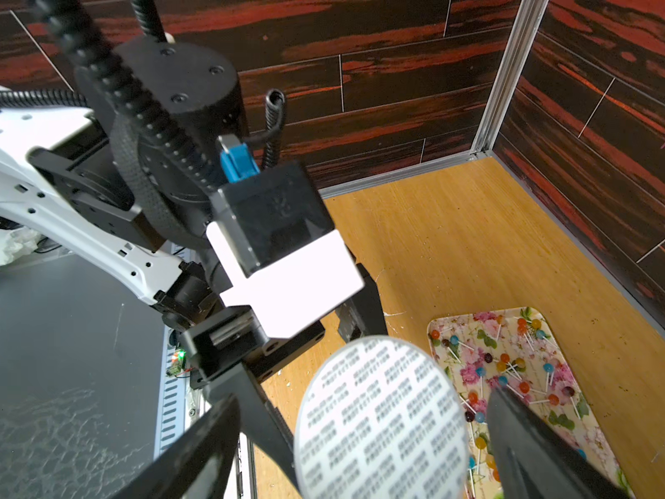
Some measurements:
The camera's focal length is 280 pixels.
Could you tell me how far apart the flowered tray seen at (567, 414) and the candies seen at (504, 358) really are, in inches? 4.2 in.
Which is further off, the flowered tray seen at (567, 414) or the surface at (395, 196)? The surface at (395, 196).
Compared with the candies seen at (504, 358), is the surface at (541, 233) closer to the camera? No.
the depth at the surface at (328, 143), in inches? 27.0 in.
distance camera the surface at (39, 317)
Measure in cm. 58.4 cm.
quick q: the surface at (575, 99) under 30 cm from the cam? No.
